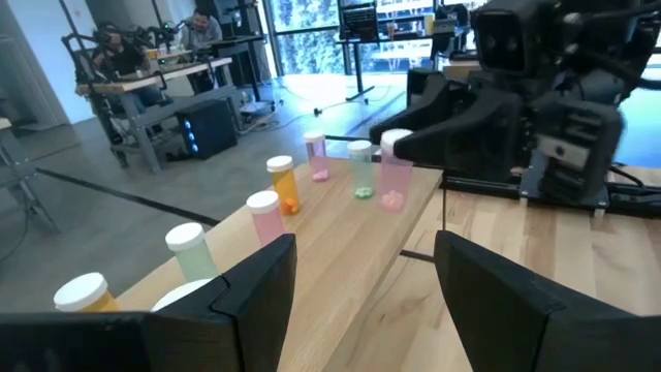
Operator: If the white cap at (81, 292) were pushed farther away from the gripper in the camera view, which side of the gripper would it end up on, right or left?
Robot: left
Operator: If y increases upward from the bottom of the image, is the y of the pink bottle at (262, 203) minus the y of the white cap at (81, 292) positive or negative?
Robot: positive
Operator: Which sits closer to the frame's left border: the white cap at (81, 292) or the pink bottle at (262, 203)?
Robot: the white cap
